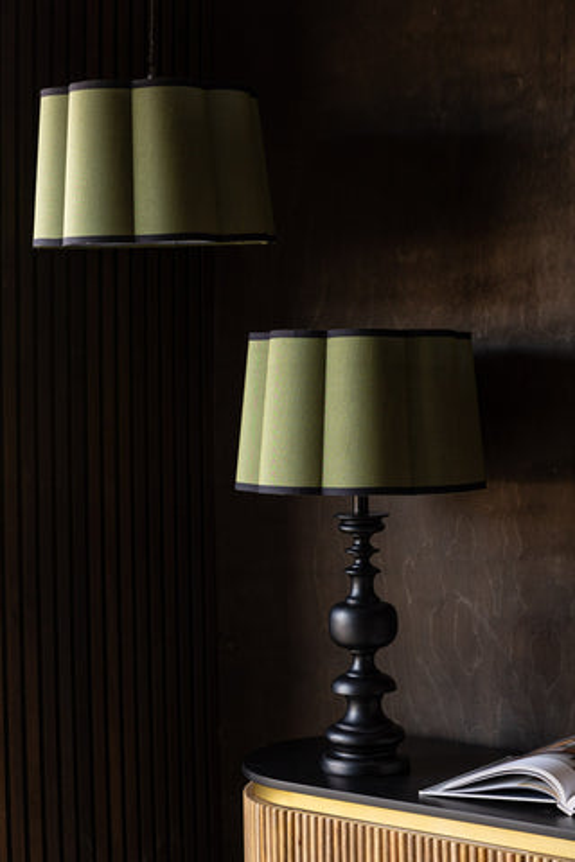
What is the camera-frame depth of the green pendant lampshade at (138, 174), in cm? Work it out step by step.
Opposite edges: (36, 163), (267, 165)
Actual size parallel to the image plane ≈ 35.5 cm
Size in pixels = √((267 - 36)² + (165 - 163)²) = 231 px
Focal length ≈ 2120 px
Depth = focal length · actual size / size in pixels = 2120 · 35.5 / 231 = 325.8 cm
